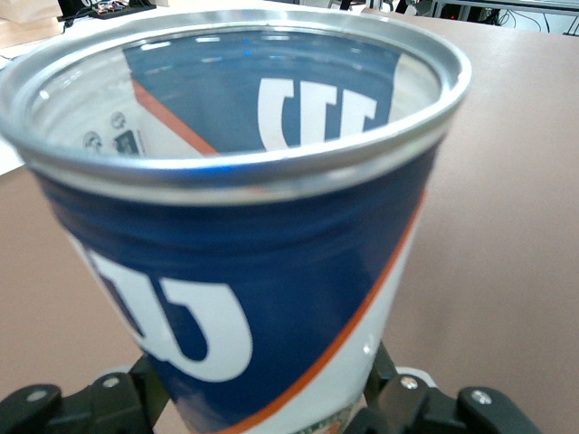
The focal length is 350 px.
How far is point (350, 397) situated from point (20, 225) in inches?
13.95

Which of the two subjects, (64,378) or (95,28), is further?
(64,378)

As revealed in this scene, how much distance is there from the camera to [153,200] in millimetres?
67

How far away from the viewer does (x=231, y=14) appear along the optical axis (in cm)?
13.3

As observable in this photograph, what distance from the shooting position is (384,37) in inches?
4.68

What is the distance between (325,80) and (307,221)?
0.082 metres

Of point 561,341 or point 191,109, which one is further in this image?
point 561,341

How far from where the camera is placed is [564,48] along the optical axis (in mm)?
768

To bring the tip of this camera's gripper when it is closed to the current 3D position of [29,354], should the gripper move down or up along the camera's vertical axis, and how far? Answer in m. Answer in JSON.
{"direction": "down", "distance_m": 0.029}

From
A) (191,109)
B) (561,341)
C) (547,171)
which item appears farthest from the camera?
(547,171)

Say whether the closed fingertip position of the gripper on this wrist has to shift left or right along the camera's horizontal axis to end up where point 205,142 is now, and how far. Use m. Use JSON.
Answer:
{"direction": "left", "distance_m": 0.025}

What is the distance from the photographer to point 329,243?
0.079 m

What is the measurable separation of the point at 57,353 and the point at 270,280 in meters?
0.236

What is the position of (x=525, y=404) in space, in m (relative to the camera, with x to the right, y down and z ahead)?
(0.143, 0.113, 0.214)

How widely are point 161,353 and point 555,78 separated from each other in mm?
800

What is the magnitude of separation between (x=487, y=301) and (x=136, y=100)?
0.274m

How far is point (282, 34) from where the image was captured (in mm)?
133

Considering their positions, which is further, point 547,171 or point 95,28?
point 547,171

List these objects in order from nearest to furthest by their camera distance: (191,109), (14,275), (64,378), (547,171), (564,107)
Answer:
1. (191,109)
2. (64,378)
3. (14,275)
4. (547,171)
5. (564,107)

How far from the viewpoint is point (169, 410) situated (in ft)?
0.696

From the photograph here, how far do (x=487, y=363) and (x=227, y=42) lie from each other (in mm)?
248

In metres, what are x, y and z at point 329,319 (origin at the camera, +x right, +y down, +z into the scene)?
(0.010, 0.026, 0.091)

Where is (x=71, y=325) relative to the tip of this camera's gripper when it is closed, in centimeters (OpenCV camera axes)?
(-15.0, 1.4, 8.9)

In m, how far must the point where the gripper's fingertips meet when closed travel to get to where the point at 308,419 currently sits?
0.056

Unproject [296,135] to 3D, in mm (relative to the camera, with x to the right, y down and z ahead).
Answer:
(2, -35, 144)

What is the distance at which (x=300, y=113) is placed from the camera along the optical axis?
0.141m

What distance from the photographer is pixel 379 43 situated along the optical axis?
0.395ft
